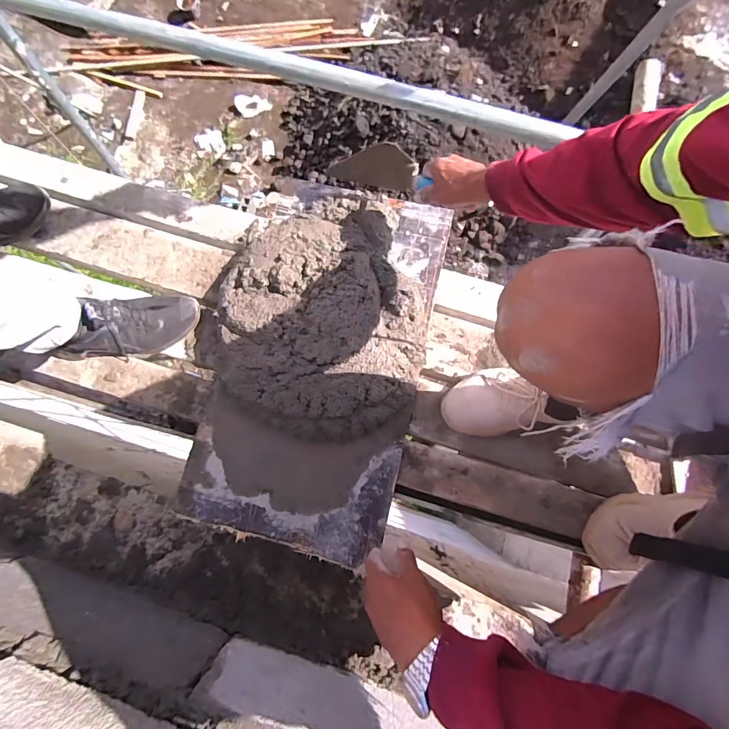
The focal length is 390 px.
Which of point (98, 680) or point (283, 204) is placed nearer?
point (98, 680)

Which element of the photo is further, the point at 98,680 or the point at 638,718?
the point at 98,680

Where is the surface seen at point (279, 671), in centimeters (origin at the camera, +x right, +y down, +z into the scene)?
(-13.4, 48.4, 61.6)

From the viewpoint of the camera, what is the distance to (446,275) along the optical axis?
2.555ft

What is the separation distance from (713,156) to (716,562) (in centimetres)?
35.2

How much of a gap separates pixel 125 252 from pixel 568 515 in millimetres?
999

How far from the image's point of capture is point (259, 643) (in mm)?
669

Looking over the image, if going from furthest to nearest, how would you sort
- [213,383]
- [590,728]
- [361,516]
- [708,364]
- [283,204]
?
[283,204], [213,383], [361,516], [590,728], [708,364]

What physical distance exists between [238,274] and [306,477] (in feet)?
1.273

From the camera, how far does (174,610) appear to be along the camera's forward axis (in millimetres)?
688

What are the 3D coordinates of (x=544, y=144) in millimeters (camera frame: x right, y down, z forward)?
(414, -506, 897)

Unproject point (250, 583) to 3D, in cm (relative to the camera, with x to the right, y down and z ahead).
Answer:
(-21.2, 41.0, 72.8)

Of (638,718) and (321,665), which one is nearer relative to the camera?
(638,718)

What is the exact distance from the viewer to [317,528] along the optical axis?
0.654 meters

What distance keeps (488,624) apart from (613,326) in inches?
27.44

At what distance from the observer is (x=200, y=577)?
725mm

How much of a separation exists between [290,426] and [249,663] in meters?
0.371

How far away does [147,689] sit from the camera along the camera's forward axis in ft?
1.612

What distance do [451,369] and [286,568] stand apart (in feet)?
1.593

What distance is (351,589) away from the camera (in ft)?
2.373

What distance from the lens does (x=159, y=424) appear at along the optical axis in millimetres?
761

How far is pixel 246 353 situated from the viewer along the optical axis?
66.0 cm

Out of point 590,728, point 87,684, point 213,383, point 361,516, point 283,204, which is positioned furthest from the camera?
point 283,204
